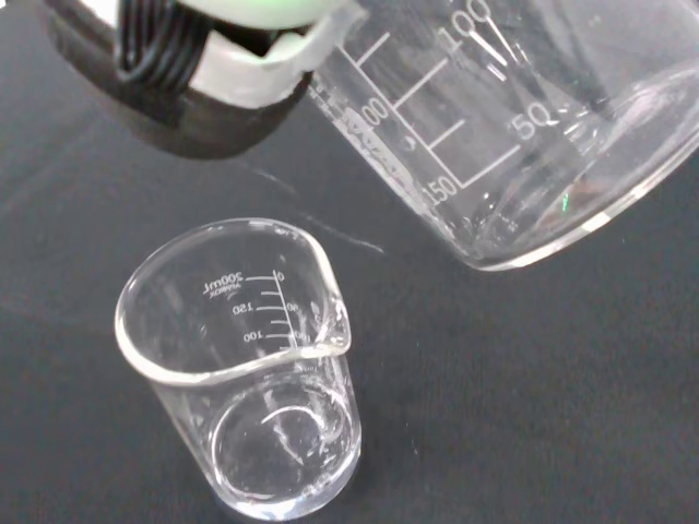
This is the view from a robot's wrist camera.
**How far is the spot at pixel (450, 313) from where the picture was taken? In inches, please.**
13 inches.

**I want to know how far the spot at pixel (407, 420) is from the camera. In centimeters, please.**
29 centimeters.

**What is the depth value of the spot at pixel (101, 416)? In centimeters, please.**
31 centimeters.

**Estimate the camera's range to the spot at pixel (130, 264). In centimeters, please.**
39 centimeters.

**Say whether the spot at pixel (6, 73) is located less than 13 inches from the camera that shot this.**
No.

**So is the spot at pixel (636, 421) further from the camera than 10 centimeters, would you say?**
Yes.

